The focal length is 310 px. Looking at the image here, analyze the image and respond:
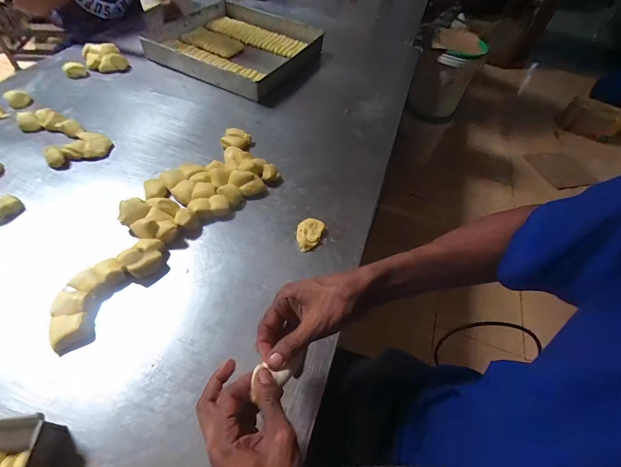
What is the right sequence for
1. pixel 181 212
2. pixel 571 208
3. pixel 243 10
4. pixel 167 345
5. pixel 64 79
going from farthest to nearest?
pixel 243 10 > pixel 64 79 > pixel 181 212 > pixel 167 345 > pixel 571 208

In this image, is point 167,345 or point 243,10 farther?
point 243,10

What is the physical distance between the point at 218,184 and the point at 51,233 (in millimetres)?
304

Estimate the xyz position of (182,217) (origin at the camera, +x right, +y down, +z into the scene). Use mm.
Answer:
(-229, -28, 554)

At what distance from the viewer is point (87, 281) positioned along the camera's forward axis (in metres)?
0.473

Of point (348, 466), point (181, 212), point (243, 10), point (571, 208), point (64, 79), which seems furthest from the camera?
point (243, 10)

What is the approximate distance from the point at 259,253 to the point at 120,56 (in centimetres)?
78.1

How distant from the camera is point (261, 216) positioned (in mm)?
611

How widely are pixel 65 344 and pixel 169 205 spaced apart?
10.36 inches

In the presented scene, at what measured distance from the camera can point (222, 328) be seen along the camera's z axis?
46.9cm

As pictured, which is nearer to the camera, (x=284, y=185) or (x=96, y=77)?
(x=284, y=185)

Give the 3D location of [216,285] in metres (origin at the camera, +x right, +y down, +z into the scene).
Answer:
(-0.155, 0.086, 0.513)

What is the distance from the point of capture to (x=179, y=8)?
1333 millimetres

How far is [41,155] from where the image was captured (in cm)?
65.6

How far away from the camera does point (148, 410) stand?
395 mm

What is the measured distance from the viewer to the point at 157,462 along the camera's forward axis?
36.4cm

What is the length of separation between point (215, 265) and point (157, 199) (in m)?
0.171

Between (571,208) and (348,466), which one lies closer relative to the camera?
(571,208)

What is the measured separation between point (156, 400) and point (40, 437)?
0.397 feet

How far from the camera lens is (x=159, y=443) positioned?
375 mm

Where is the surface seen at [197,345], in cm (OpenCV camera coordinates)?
(-16.4, 16.1, 45.0)

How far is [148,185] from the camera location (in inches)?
24.57

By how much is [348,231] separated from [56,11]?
132.7 centimetres
